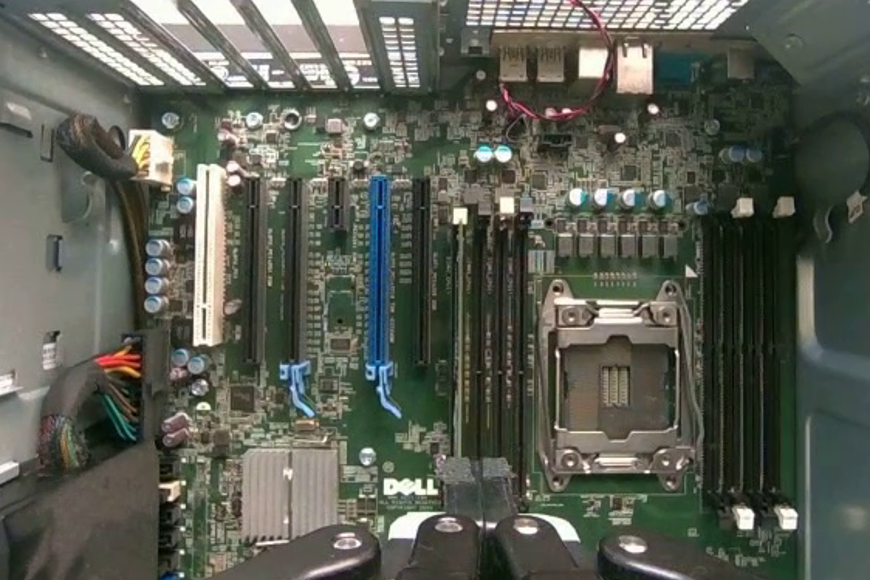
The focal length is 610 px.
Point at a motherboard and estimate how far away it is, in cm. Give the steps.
Position in the image: (409, 285)
Opposite edges: (171, 329), (792, 321)
Size in pixels = √((792 - 171)² + (329 - 321)²) = 621 px
True size ≈ 30.6 cm
Distance from the camera = focal length · true size / size in pixels = 610 · 30.6 / 621 = 30.1 cm
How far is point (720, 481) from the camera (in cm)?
29.6
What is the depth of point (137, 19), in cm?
21.5
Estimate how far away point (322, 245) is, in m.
0.301
